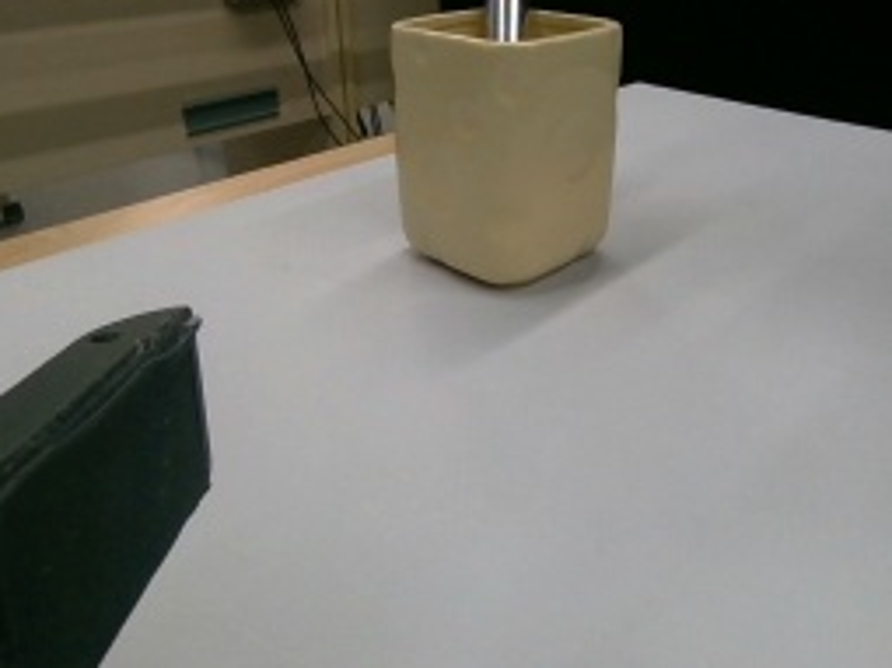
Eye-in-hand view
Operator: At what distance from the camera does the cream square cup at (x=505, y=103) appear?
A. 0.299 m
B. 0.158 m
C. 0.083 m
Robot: A
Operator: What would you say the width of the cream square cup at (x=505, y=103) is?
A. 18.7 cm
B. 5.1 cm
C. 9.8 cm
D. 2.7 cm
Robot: C
